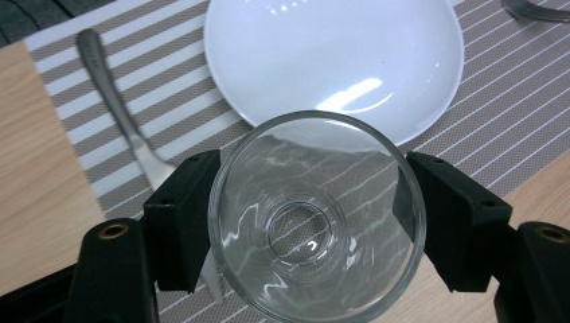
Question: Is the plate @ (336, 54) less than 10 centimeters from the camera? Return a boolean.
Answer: False

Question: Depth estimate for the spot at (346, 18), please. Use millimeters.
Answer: About 240 millimeters.

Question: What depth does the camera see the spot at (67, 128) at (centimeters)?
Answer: About 21.4 centimeters.

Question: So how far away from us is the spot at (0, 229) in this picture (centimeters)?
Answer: About 19.4 centimeters.

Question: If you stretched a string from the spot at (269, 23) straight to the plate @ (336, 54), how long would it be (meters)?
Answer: About 0.060 meters.

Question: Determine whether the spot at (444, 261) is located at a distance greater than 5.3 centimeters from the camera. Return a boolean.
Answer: True

